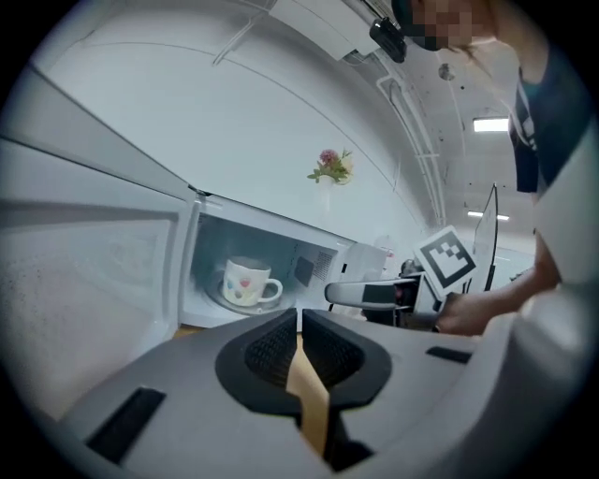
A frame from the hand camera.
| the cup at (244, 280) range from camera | 26.3 cm |
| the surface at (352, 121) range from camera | 130.0 cm |
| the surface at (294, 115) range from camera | 94.6 cm |
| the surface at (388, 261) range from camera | 176.4 cm |
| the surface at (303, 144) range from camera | 103.9 cm |
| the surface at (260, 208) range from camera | 22.7 cm |
